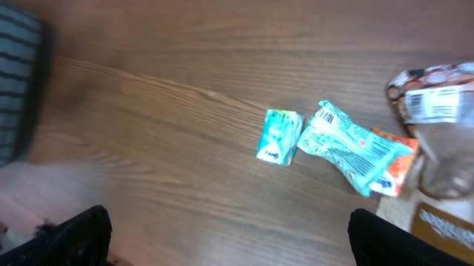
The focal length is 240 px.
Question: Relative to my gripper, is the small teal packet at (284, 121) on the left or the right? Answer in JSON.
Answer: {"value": "right"}

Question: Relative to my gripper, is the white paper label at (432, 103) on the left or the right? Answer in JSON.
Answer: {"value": "right"}

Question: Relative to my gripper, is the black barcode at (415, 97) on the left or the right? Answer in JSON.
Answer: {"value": "right"}

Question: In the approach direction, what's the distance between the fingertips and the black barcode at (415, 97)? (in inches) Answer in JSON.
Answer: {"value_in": 7.7}

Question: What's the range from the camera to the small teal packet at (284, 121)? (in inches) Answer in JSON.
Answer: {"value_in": 13.1}

